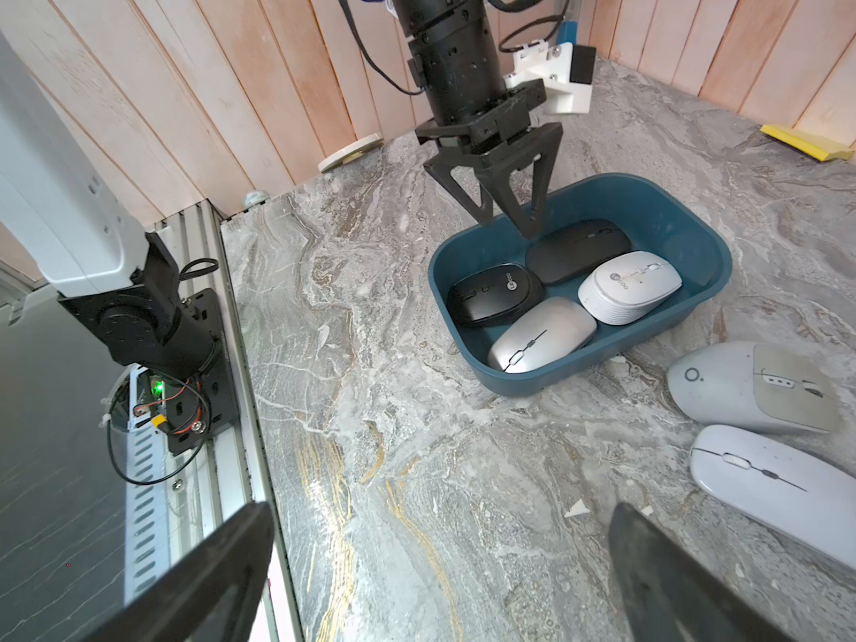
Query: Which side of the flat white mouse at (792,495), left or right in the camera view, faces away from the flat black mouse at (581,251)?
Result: right
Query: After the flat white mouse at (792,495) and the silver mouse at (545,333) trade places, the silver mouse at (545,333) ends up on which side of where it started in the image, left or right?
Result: right
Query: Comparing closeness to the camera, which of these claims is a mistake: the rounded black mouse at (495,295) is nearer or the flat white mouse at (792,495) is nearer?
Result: the rounded black mouse is nearer
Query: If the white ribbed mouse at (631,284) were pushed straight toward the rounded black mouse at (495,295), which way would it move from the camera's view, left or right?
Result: left
